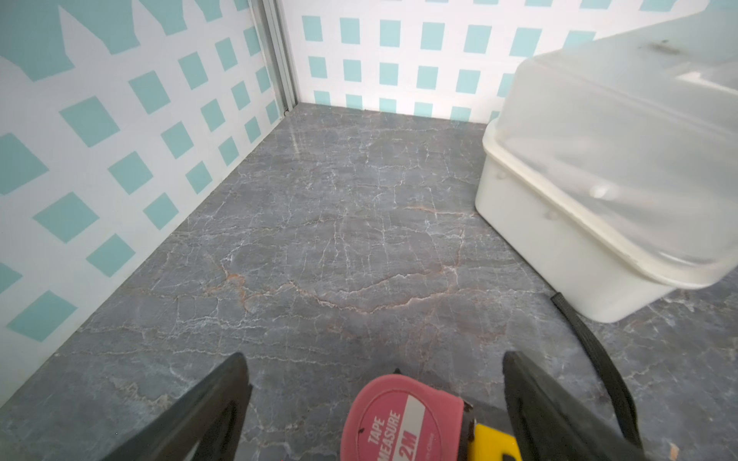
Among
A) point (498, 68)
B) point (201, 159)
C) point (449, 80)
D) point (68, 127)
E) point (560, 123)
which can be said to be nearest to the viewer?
point (560, 123)

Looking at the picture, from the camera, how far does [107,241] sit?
0.244 meters

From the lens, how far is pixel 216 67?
335 millimetres

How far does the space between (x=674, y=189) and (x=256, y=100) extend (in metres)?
0.467

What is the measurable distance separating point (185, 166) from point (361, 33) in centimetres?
29.6

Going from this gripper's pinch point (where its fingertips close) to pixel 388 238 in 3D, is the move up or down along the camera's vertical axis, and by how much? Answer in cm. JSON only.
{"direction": "up", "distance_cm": 3.8}

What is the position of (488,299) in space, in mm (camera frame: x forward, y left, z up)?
(198, -89, -54)

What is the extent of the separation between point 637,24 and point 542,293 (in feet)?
1.102

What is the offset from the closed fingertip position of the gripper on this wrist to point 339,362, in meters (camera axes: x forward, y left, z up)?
(0.075, 0.022, -0.035)

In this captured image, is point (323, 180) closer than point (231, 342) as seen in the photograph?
No

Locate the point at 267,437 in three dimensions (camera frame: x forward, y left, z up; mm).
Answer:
(145, 59, -113)

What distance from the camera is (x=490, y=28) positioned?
13.21 inches

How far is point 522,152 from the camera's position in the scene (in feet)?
0.610

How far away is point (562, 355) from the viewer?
171mm

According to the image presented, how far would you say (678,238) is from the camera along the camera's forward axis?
12.4cm

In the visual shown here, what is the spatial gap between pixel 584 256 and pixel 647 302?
40mm

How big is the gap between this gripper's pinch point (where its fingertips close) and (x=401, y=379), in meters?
0.062

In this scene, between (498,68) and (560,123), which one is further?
(498,68)

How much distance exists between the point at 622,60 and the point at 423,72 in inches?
10.72

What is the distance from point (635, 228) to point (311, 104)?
1.361 ft

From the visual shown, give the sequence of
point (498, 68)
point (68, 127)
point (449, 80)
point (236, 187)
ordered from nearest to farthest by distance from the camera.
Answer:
point (68, 127), point (236, 187), point (498, 68), point (449, 80)

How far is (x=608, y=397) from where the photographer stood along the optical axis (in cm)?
15.6

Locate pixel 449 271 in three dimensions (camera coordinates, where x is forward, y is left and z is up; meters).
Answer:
(0.214, -0.063, -0.037)

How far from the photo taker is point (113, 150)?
9.48 inches

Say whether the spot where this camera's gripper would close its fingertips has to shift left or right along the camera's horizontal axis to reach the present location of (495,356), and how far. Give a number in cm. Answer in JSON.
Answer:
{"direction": "right", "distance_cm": 8.1}

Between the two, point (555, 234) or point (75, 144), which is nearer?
point (555, 234)

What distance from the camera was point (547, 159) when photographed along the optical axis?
0.171 metres
